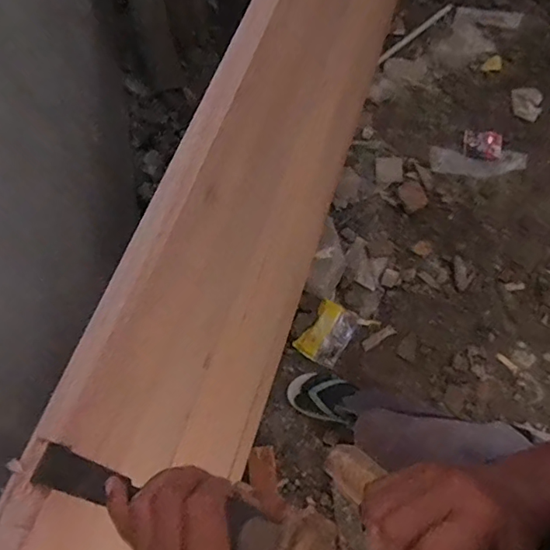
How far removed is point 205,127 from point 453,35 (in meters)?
1.68

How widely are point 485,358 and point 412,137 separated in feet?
2.50

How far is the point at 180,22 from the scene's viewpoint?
5.115 feet

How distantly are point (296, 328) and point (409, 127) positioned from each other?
2.666 ft

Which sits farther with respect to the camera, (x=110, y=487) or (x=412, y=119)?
(x=412, y=119)

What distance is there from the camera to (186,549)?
0.29 m

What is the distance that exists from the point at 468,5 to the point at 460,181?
87.4 cm

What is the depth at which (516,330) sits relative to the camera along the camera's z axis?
1450 millimetres

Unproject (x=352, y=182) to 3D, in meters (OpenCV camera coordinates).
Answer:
(0.248, -0.295, 1.654)

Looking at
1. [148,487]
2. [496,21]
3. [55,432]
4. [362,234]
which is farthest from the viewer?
[496,21]

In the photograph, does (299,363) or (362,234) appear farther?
(362,234)

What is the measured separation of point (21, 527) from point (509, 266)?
1465mm

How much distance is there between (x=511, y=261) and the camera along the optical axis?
155.2cm

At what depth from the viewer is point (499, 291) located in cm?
151.2

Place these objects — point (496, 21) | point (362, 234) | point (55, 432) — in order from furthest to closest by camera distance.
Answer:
point (496, 21) → point (362, 234) → point (55, 432)

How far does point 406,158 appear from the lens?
1.69 meters

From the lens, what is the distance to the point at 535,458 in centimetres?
38.5

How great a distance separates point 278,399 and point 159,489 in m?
1.06

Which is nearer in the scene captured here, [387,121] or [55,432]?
[55,432]

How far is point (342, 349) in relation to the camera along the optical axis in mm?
1438

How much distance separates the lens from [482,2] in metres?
2.00

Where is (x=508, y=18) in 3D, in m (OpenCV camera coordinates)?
(0.934, -1.027, 2.063)

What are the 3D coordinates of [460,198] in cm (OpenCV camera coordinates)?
(58.8, -24.3, 163.8)
